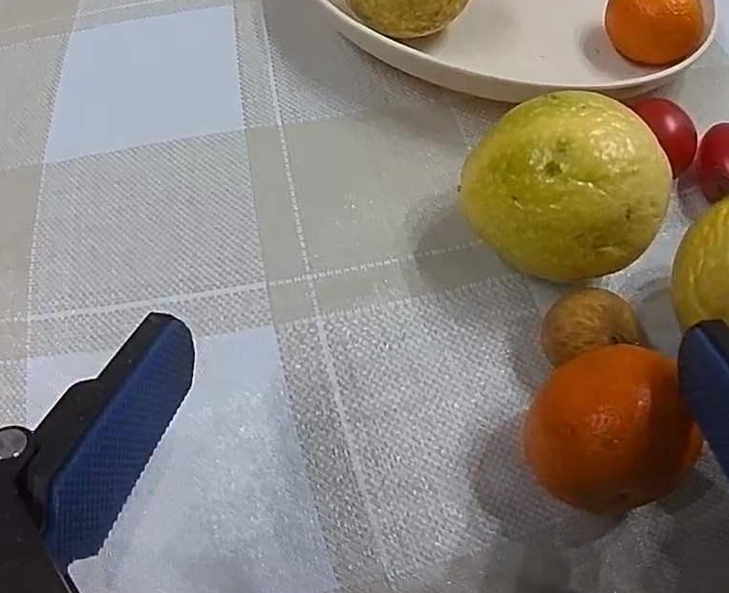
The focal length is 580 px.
<question>Distance, the orange located at (607, 429) to the rounded table located at (69, 144) in centimeters? Return JSON.</question>
<answer>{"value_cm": 23.4}</answer>
<question>depth of the orange located at (607, 429)
Give it in centimeters. Return JSON.</question>
<answer>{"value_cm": 11.4}</answer>
<question>depth from camera for point (637, 63)
Give it in centimeters. Return JSON.</question>
<answer>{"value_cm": 25.3}</answer>
<question>Identify the one closer to the camera: point (388, 336) or point (610, 433). Return JSON.</question>
<answer>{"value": "point (610, 433)"}</answer>
<question>Point (370, 92) closer than 20 centimeters to the lens? Return JSON.</question>
<answer>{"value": false}</answer>
